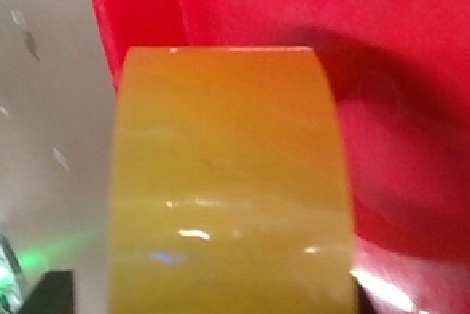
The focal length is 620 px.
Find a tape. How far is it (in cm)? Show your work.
Pixel: (230, 233)
Edges: (110, 252), (351, 252)
Span in the image = 351 − 110 = 241 px
Real span ≈ 4.8 cm
Depth = focal length × real span ÷ span in the image = 620 × 4.8 ÷ 241 = 12.3 cm
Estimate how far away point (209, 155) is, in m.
0.130
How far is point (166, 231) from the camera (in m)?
0.123
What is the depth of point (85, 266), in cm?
61.3
